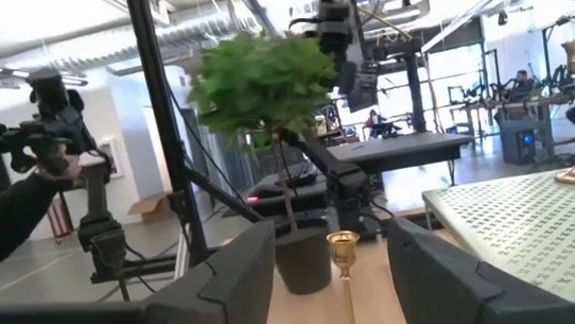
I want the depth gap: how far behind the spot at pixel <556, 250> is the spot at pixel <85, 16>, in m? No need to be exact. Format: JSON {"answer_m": 3.9}
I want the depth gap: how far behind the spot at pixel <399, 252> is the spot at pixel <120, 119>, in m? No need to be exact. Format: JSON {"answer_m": 4.9}
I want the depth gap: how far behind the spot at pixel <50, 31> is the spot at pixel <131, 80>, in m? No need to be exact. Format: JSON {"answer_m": 0.9}
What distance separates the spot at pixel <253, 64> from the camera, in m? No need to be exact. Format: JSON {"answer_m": 0.5}
